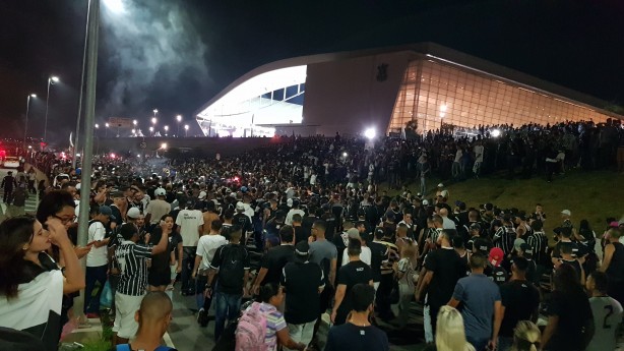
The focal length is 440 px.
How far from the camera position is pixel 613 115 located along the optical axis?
171 ft

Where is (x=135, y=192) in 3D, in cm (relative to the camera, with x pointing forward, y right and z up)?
(1030, -412, -40)

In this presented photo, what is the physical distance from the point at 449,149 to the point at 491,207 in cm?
896

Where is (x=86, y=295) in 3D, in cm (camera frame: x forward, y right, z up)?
(664, -339, -181)

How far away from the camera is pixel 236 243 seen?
593cm

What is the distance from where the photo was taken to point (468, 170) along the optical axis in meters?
18.8

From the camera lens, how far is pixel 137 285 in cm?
530

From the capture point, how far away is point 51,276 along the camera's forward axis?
8.52 ft

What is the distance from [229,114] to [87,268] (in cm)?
5861

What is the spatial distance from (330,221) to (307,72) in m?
35.7

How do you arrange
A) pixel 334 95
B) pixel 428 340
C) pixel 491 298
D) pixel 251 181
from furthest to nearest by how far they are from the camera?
1. pixel 334 95
2. pixel 251 181
3. pixel 428 340
4. pixel 491 298

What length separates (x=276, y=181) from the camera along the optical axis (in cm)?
2123

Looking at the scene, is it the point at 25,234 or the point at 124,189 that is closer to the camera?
the point at 25,234

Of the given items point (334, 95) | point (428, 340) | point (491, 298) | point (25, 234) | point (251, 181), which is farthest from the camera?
point (334, 95)

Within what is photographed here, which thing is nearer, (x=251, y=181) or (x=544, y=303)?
(x=544, y=303)

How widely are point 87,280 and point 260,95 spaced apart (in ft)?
173

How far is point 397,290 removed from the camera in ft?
24.8

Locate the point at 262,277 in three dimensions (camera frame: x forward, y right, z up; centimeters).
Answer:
(547, -61, -126)

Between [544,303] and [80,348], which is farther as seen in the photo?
[544,303]

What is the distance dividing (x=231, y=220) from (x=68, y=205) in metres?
4.12

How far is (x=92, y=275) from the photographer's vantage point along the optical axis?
642 centimetres

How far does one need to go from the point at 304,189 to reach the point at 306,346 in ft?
41.0

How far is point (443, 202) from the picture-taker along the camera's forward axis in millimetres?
10602
